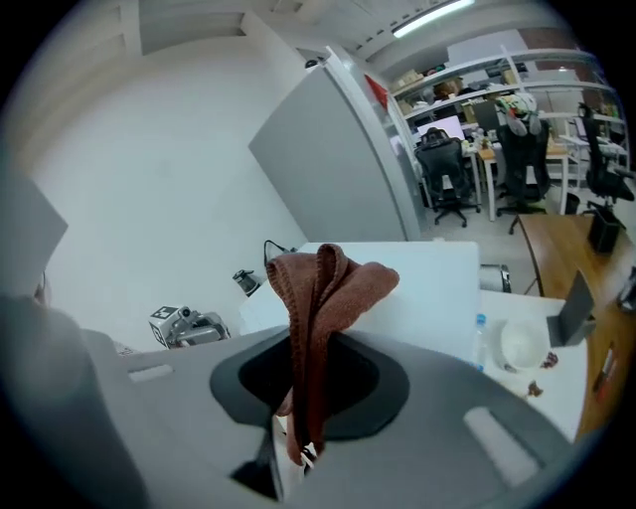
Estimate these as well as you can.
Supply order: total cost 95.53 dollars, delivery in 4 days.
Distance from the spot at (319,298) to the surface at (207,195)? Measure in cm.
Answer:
83.2 centimeters
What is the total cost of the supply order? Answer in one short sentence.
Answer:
The total cost is 95.53 dollars.
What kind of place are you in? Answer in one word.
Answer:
Office
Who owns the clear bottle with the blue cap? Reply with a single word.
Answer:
Unknown
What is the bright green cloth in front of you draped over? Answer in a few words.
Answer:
The cloth is brown, draped over the gripper.
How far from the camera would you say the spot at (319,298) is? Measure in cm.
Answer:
9.5 centimeters
